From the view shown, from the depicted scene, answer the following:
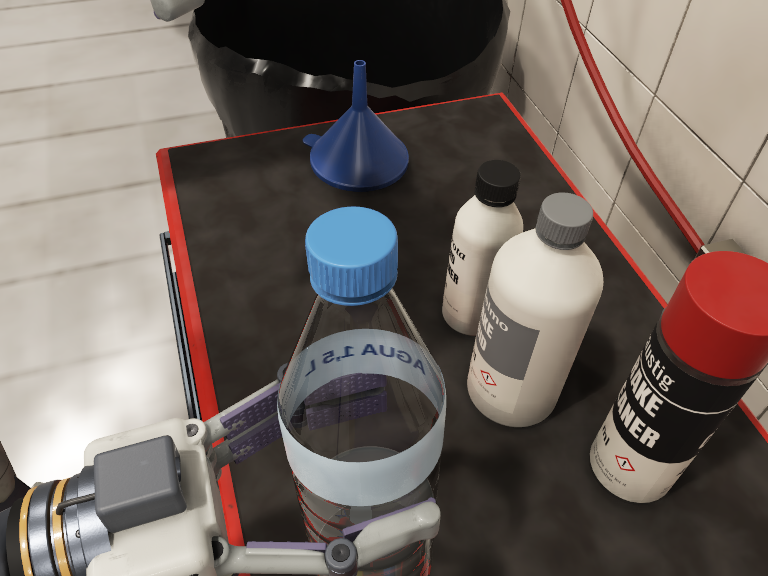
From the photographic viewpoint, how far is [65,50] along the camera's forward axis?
249.4cm

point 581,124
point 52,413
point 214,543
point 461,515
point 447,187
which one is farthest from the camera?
point 52,413

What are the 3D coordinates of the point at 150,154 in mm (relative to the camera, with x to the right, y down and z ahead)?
(-724, -414, 2109)

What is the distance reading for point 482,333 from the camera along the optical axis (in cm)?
51.8

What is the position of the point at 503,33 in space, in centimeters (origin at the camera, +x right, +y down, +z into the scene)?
(19.6, -41.7, 111.4)

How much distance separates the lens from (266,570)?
320 mm

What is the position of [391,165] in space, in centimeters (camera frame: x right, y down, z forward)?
(0.8, -13.8, 76.5)

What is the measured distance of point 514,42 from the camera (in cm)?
131.3

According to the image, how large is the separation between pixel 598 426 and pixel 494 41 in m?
0.725

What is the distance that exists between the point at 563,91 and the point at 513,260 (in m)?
0.823

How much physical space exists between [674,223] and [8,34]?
2.562 meters

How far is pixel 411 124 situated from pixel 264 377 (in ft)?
1.325

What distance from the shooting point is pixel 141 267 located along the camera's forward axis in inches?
70.69

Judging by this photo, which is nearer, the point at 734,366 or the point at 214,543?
the point at 214,543

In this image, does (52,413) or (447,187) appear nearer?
(447,187)

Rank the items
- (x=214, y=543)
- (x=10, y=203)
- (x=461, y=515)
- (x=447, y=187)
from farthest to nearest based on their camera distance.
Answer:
1. (x=10, y=203)
2. (x=447, y=187)
3. (x=461, y=515)
4. (x=214, y=543)

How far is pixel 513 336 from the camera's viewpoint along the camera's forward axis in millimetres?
482

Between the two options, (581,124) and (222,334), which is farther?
(581,124)

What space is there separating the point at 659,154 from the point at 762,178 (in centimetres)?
18.8

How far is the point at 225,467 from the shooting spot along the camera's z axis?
0.543 m

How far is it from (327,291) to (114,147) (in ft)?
6.874

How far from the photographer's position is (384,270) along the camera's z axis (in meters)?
0.246

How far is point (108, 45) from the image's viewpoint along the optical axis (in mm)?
2526
